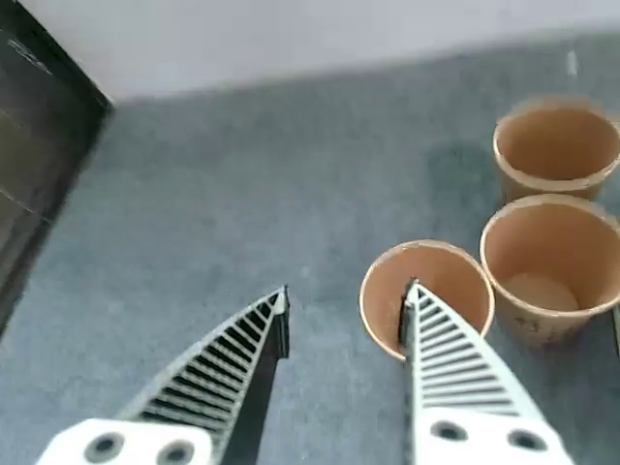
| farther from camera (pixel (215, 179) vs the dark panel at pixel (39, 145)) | The dark panel at pixel (39, 145). |
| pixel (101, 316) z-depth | 40.3 cm. |
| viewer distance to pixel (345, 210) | 37.4 cm. |
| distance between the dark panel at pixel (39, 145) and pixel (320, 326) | 44.3 cm. |
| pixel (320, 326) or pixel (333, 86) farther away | Pixel (333, 86). |
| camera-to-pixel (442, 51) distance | 42.3 cm. |
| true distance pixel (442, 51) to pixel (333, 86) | 10.8 cm. |
